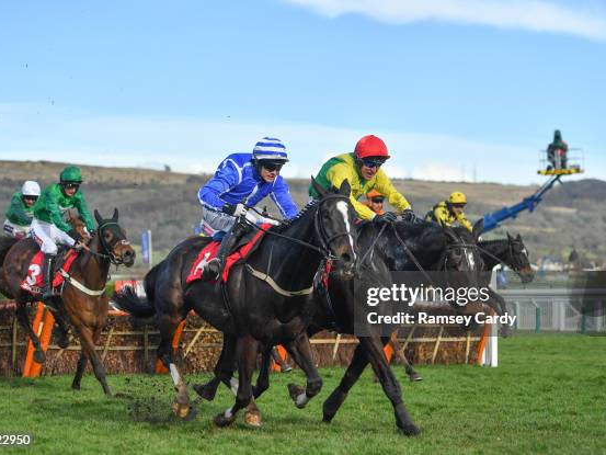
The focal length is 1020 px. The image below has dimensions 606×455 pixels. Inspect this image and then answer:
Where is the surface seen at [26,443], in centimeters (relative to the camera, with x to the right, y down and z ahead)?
(-217, 170, 801)

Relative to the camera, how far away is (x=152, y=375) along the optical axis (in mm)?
14481

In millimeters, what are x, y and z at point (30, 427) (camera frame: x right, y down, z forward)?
(-2406, 1759, 8994)

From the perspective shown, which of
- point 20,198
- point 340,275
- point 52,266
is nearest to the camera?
point 340,275

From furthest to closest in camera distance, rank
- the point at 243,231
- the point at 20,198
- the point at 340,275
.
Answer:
1. the point at 20,198
2. the point at 243,231
3. the point at 340,275

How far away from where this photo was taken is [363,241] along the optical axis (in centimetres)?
926

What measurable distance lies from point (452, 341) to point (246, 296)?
29.4 ft

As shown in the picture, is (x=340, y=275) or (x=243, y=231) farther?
(x=243, y=231)

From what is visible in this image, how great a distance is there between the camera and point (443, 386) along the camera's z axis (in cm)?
1292

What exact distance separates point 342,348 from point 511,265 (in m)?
2.93

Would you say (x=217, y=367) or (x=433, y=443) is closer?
(x=433, y=443)

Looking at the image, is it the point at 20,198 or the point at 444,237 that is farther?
the point at 20,198

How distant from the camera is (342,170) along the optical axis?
9.75 meters

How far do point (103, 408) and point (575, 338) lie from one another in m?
15.9

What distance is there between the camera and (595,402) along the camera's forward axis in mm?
11201

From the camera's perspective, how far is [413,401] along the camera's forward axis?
11.1m

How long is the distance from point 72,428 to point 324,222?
3102 millimetres

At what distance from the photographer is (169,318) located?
32.6 feet

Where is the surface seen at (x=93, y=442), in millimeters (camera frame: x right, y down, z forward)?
(-1652, 1695, 8056)

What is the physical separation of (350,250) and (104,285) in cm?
586

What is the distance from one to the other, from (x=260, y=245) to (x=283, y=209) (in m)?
1.16

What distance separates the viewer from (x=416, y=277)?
9.88 m

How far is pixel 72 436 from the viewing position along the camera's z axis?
833 centimetres
